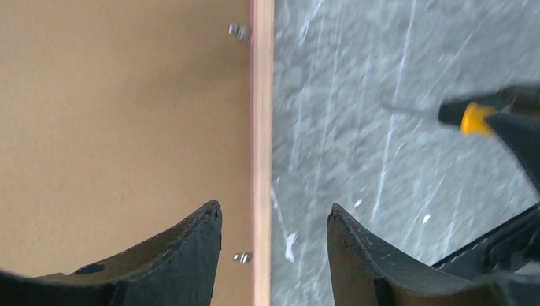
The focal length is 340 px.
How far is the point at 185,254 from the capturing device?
95 millimetres

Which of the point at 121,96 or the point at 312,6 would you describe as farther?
the point at 312,6

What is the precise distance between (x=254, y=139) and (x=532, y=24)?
35.8 centimetres

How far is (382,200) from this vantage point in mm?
361

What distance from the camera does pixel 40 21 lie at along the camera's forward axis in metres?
0.217

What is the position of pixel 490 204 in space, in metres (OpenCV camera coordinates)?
(0.293, 0.068, 0.430)

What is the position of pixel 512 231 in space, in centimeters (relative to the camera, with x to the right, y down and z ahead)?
(34.5, 11.1, 45.7)

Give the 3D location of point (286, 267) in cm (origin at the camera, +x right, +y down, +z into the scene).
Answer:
(1.7, 11.5, 33.6)

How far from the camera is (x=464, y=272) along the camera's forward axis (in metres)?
0.441

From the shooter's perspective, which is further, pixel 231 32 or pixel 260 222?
pixel 260 222

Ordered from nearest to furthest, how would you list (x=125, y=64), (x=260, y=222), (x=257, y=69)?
(x=125, y=64)
(x=257, y=69)
(x=260, y=222)

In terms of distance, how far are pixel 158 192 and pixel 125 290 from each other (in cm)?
21.4

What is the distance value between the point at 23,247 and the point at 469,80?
1.430 feet

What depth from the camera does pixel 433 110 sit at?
356 millimetres

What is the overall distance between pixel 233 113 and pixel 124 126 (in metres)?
0.079

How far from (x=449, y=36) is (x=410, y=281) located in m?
0.349

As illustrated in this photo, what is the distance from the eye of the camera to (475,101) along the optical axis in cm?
36.1

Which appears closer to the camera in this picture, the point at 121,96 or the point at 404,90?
the point at 121,96

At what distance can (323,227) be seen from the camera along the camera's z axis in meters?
0.340

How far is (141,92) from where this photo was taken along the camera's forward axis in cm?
24.6

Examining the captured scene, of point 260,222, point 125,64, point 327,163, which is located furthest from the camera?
point 327,163

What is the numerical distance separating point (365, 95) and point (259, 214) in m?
0.149

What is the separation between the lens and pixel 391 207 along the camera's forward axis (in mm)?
367
